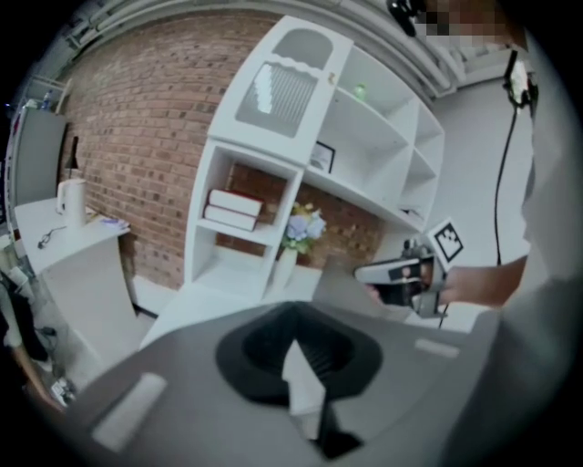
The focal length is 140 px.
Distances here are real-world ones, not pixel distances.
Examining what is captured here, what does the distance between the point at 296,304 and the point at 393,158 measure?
0.746 m

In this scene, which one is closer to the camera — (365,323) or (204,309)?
(365,323)

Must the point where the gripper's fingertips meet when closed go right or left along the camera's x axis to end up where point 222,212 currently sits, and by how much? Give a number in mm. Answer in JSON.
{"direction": "left", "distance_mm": 236}

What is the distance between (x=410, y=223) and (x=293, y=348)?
70.8cm

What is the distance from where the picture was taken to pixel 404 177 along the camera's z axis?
45.7cm

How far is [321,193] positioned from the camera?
72.4cm

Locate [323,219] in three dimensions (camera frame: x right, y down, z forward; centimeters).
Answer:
(18.0, -9.1, 77.1)

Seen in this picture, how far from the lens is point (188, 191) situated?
59.9 cm

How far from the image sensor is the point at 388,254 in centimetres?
74.7

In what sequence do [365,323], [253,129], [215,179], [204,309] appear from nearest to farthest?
1. [365,323]
2. [253,129]
3. [204,309]
4. [215,179]

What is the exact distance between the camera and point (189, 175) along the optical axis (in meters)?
0.576

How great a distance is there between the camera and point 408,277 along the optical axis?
0.564ft

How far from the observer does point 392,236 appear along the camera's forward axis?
0.752 m

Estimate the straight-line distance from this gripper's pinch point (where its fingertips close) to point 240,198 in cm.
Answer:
39.0

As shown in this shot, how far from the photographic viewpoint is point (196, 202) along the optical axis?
0.357 metres

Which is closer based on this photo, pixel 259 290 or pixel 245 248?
pixel 259 290

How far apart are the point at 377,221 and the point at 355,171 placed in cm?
39.6

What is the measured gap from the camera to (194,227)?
1.235ft

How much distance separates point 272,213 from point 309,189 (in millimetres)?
235

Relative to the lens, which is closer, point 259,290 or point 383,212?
point 259,290

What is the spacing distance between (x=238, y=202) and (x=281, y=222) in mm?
153

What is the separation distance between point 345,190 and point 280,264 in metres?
0.399

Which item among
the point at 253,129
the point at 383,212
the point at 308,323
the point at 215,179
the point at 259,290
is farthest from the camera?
the point at 383,212

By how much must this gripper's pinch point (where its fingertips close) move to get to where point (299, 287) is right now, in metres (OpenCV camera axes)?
(0.027, 0.219, 0.573)

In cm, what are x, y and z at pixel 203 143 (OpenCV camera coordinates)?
(-45.0, -46.4, 54.5)

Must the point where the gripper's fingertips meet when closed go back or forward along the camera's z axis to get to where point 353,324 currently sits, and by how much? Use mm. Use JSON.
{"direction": "back", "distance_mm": 48}

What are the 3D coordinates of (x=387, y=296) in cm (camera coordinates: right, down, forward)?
(17.9, 11.6, 21.5)
